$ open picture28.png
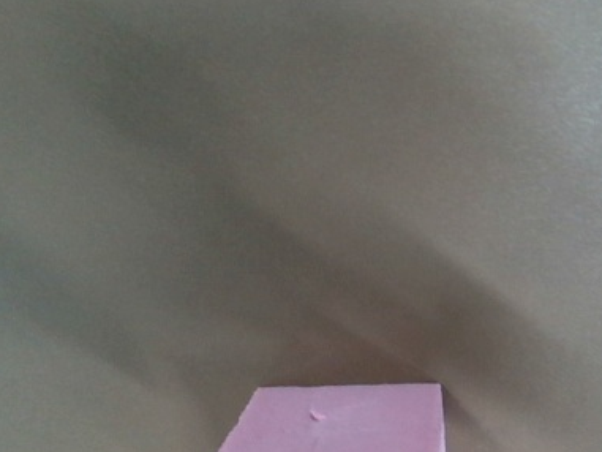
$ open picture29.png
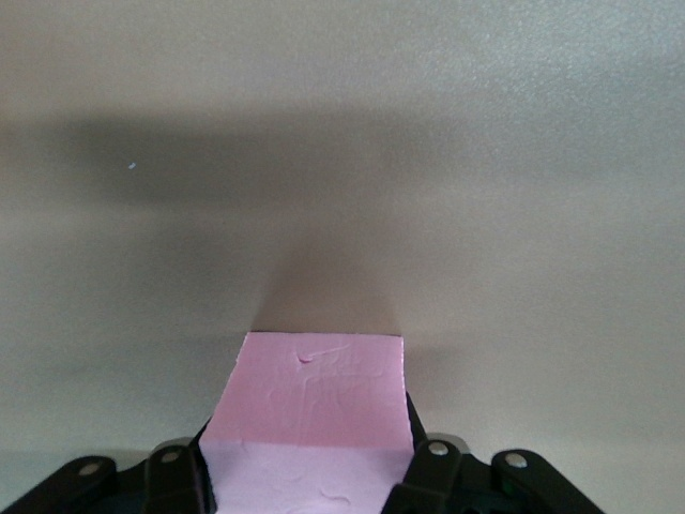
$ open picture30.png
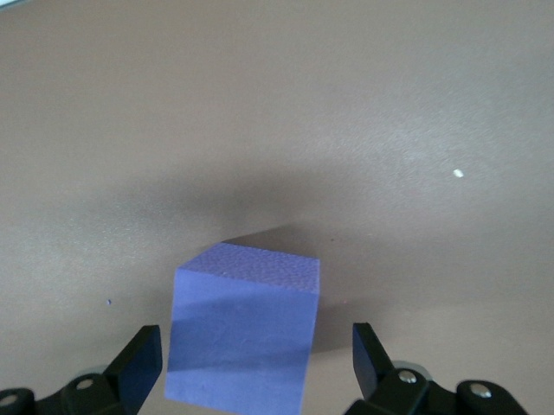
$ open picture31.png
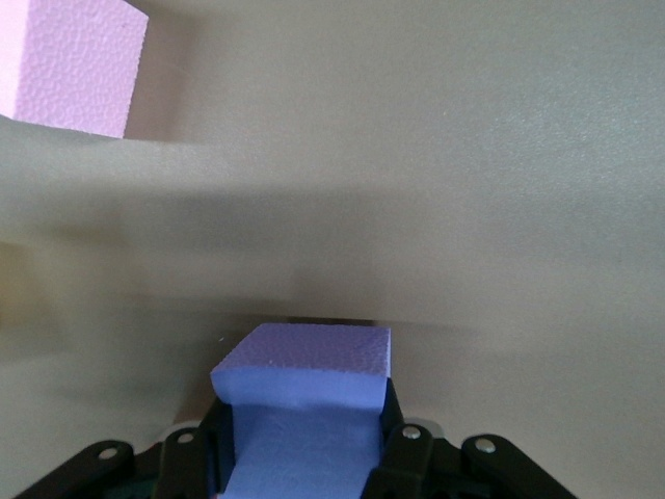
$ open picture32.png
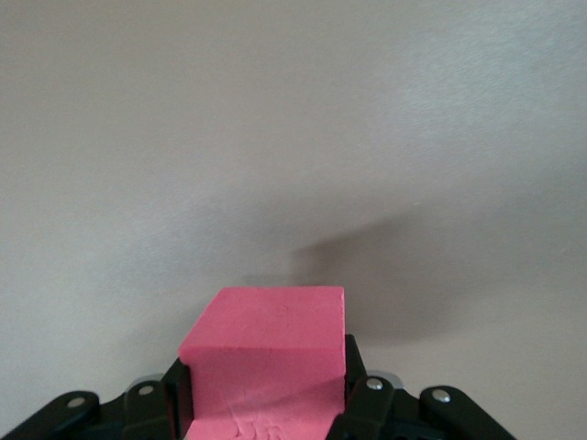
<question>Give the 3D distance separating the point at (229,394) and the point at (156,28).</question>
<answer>211 millimetres</answer>
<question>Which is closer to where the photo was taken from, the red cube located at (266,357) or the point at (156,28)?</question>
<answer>The red cube located at (266,357)</answer>
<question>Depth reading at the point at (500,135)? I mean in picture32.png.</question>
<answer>186 millimetres</answer>
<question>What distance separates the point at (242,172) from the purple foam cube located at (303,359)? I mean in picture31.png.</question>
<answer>102 millimetres</answer>
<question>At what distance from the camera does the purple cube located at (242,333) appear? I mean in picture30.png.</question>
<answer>141 millimetres</answer>
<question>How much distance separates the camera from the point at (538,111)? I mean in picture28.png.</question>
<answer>163 millimetres</answer>
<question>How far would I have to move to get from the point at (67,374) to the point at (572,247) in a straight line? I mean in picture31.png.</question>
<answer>283 millimetres</answer>
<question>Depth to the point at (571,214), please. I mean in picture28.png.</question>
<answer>166 millimetres</answer>
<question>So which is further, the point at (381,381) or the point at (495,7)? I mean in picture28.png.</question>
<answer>The point at (381,381)</answer>
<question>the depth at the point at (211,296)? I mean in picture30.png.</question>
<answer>142 millimetres</answer>
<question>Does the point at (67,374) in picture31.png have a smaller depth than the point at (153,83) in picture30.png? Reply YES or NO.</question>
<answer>NO</answer>
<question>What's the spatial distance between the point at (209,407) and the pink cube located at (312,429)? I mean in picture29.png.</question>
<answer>89 millimetres</answer>
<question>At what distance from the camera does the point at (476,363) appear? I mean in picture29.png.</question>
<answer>166 millimetres</answer>
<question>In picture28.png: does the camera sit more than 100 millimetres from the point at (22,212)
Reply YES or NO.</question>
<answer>YES</answer>
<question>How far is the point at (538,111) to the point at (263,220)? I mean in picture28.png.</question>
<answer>86 millimetres</answer>
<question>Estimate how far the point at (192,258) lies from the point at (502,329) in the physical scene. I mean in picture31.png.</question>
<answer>157 millimetres</answer>
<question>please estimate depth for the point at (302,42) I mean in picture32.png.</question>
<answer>200 millimetres</answer>
